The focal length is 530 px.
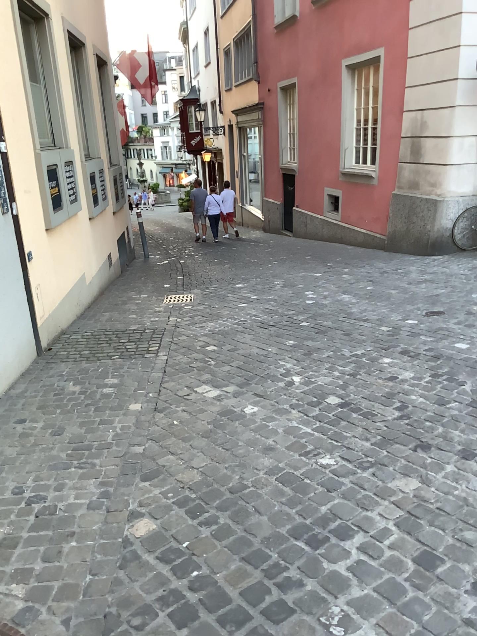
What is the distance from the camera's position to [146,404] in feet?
11.2

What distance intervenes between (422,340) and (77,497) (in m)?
2.94

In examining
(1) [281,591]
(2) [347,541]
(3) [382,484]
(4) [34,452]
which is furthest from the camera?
(4) [34,452]

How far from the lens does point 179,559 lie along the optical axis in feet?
6.44

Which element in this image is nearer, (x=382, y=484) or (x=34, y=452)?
(x=382, y=484)

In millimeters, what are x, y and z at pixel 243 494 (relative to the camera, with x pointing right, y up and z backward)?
(27, -814, -2340)

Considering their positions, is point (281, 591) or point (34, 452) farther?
point (34, 452)

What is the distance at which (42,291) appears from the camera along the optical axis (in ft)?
16.1

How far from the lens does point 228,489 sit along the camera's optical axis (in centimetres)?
239

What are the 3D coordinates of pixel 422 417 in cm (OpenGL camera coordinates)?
(104, -60, -297)

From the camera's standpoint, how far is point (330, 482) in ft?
7.81

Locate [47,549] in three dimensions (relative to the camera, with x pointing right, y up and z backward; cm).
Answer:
(-74, -93, -206)

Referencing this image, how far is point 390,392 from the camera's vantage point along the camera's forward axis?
11.0ft

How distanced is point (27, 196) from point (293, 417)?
10.0ft

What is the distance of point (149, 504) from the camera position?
2.32 m

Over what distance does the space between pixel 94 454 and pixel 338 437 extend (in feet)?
4.24

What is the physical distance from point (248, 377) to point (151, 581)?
201cm

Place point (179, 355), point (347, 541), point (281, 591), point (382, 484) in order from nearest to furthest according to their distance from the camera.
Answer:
1. point (281, 591)
2. point (347, 541)
3. point (382, 484)
4. point (179, 355)

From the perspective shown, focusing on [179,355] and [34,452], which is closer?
[34,452]

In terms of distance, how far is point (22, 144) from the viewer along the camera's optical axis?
14.6ft

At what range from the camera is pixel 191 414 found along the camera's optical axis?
323 cm

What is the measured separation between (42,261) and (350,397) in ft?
10.4

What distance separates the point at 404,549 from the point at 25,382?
298cm
